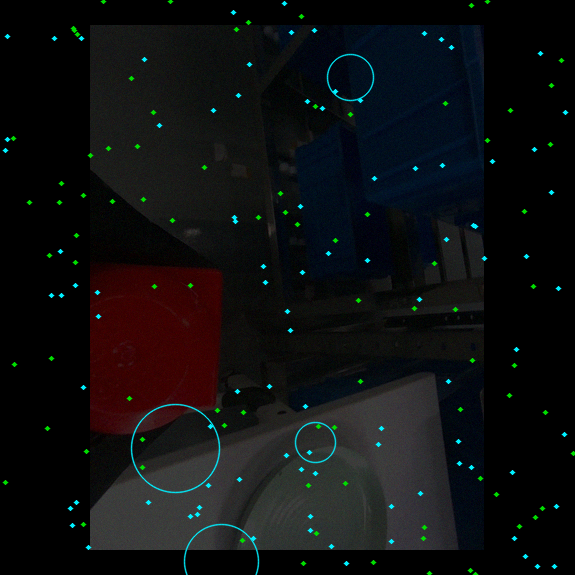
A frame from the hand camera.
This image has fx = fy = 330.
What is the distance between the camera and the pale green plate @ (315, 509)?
Relative to the camera, the pale green plate @ (315, 509) sits at a depth of 32.8 cm.
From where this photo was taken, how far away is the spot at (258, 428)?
The camera depth at the spot at (258, 428) is 32.4 cm.
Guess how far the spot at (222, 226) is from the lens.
The estimated depth of the spot at (222, 226) from the camera is 111.6 cm.
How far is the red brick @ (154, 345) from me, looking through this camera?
The distance between the lens and the red brick @ (154, 345) is 6.2 cm.
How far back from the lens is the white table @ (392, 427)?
The camera depth at the white table @ (392, 427) is 40.6 cm.
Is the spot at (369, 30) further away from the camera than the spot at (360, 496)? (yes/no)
yes
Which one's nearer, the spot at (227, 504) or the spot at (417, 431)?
Of the two, the spot at (227, 504) and the spot at (417, 431), the one nearest the camera is the spot at (227, 504).
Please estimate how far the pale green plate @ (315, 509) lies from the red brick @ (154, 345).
The pale green plate @ (315, 509) and the red brick @ (154, 345) are 34.1 cm apart.
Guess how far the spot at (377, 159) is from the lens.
The camera is separated from the spot at (377, 159) by 45.8 cm.
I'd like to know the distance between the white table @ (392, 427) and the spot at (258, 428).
The estimated distance from the spot at (258, 428) to the white table @ (392, 427) is 18.4 cm.
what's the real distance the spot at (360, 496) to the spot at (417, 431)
From the spot at (360, 496) to the spot at (417, 431) it is 12.7 cm.
